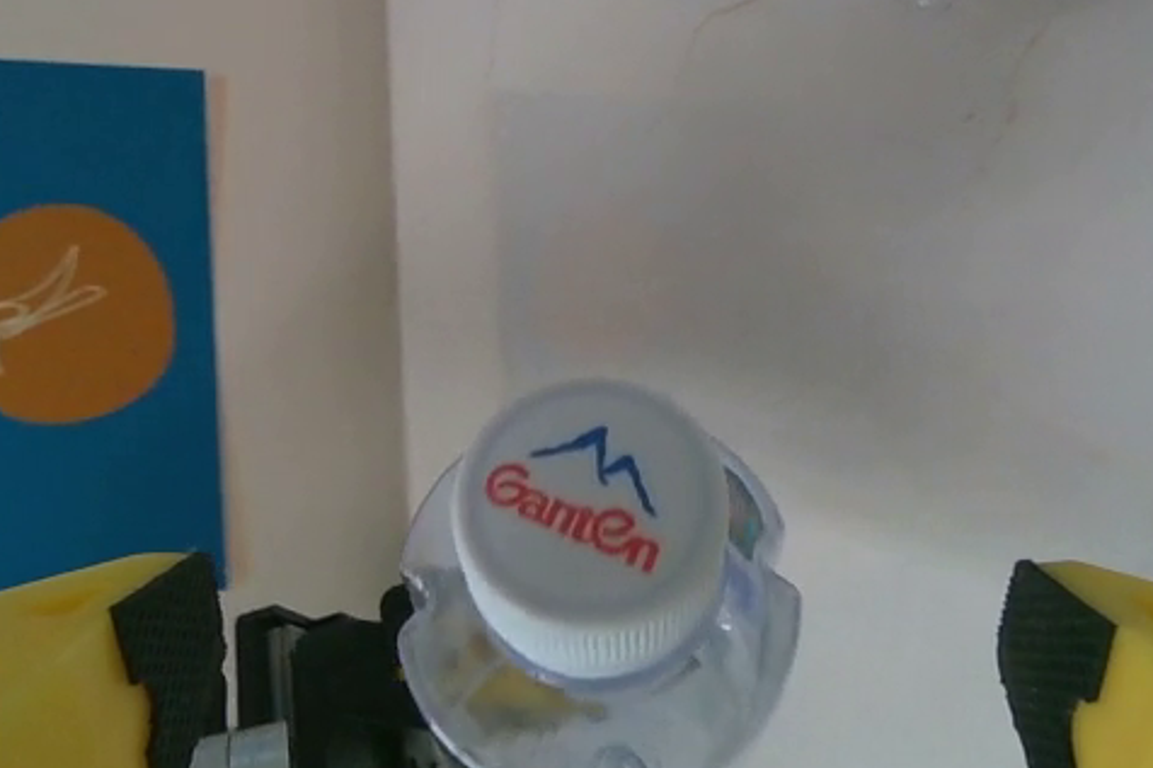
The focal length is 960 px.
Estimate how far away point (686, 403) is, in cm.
41.4
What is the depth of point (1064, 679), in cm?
8.3
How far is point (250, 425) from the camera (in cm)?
75.6
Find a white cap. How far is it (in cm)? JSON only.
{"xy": [589, 497], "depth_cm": 10.6}
